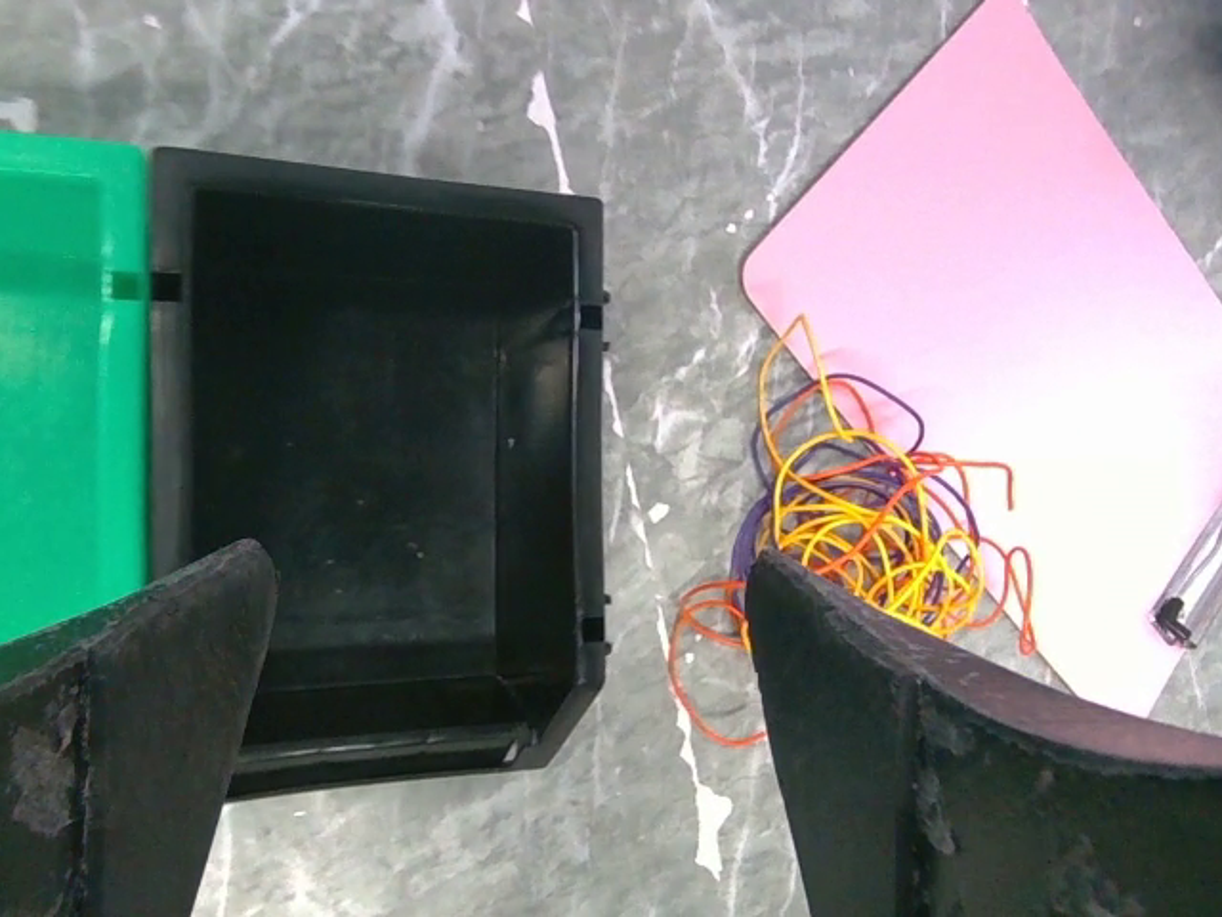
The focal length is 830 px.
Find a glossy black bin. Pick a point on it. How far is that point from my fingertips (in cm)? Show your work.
Where the fingertips would meet: pixel (506, 560), depth ≈ 14.9 cm
Glossy black bin: pixel (377, 367), depth ≈ 29.4 cm
Ahead = object depth - fingertip depth = 29.4 - 14.9 = 14.5 cm
Right of the fingertips ≈ -5.2 cm
Down from the fingertips ≈ -5.1 cm
Distance = √(ahead² + right² + down²) = √(14.5² + (-5.2)² + (-5.1)²) = 16.2 cm
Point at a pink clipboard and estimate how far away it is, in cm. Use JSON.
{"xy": [978, 258], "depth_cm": 38.0}
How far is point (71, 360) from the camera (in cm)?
26.2
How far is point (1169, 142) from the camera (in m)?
0.425
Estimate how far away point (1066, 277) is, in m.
0.398
